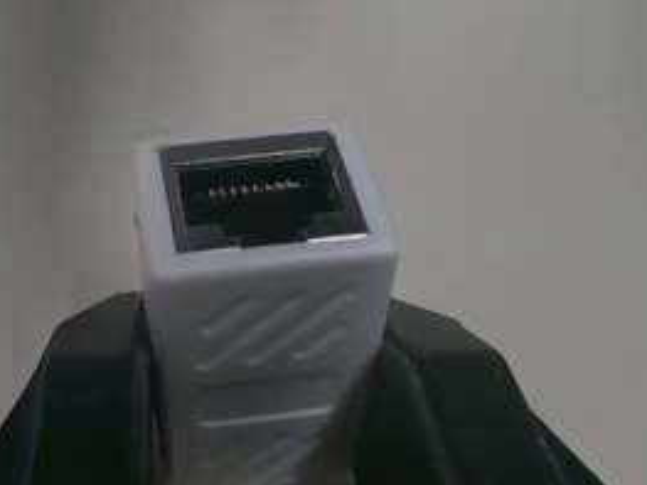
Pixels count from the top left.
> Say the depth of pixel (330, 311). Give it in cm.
8.1 cm
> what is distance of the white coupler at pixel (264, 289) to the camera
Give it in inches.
3.1 in
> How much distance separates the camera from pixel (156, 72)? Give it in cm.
14.1 cm
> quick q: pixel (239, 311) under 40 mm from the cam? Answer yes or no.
no
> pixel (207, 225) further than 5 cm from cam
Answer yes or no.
yes
